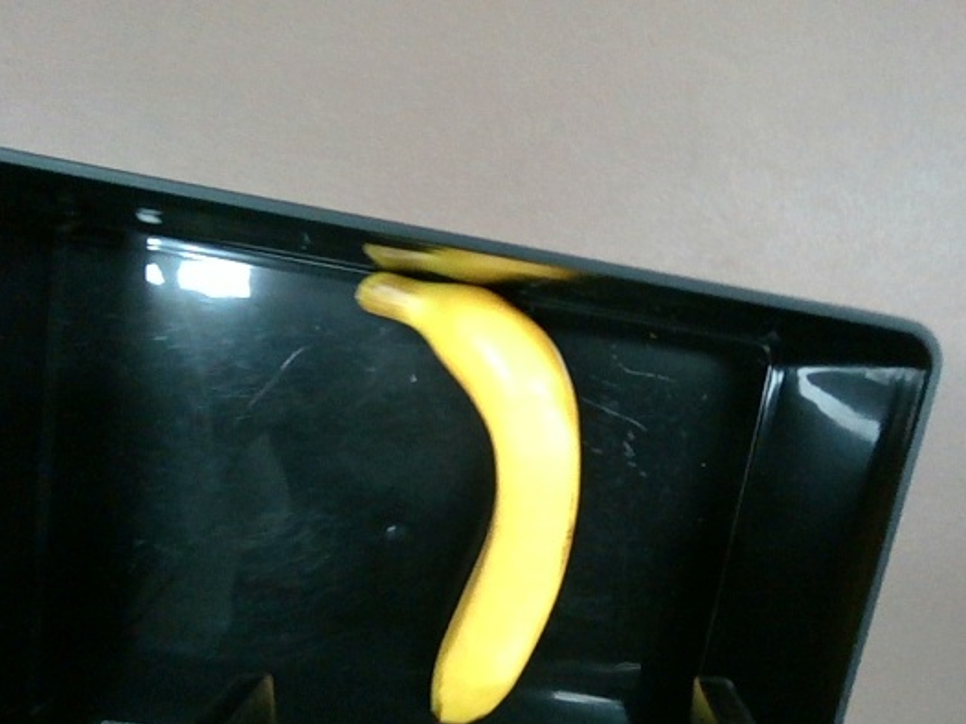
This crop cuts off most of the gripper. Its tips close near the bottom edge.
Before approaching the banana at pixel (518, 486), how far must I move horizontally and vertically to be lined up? Correction is 0.7 centimeters right and 3.9 centimeters up.
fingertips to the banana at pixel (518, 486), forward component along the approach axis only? It's 11.1 centimeters.
